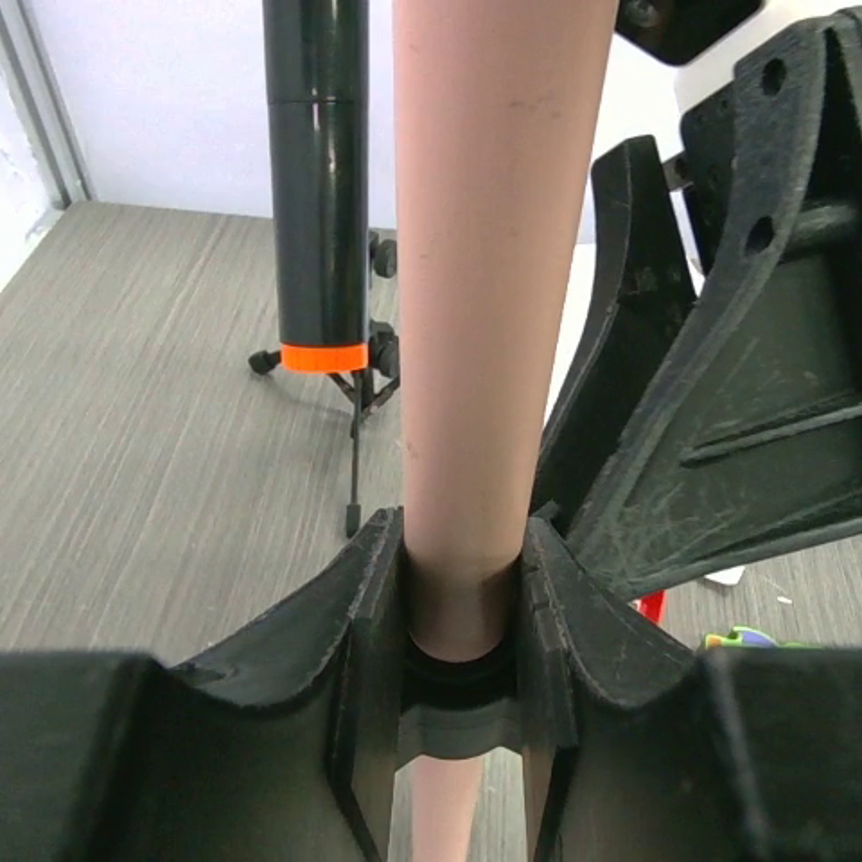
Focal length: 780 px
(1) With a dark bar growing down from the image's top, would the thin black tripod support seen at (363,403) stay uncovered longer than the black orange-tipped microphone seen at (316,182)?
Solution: yes
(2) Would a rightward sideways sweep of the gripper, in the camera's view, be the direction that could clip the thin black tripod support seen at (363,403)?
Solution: no
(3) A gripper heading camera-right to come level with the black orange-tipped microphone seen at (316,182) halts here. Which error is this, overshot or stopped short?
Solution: overshot
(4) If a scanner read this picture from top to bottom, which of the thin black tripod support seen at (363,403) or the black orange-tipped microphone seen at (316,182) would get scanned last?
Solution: the thin black tripod support
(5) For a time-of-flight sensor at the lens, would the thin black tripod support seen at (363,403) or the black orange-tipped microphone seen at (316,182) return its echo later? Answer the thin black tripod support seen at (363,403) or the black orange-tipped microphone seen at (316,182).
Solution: the thin black tripod support
